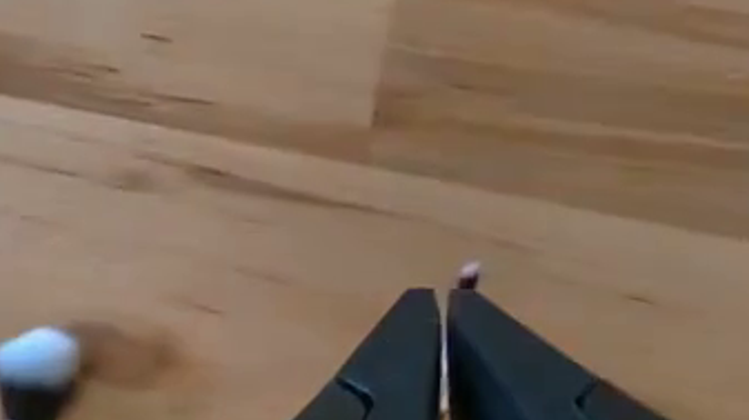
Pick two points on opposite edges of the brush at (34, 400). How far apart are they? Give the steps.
Real size ≈ 1.6 cm
Opposite edges: (1, 400), (67, 400)
Size in the image = 67 - 1 = 66 px
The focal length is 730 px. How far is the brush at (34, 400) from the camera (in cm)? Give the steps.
Distance = focal length · real size / size in the image = 730 · 1.6 / 66 = 17.7 cm
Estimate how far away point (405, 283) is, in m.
0.18
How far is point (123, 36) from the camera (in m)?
0.18
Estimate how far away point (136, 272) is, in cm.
19.2
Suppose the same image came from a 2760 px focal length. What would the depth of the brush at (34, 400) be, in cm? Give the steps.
Distance = focal length · real size / size in the image = 2760 · 1.6 / 66 = 66.9 cm
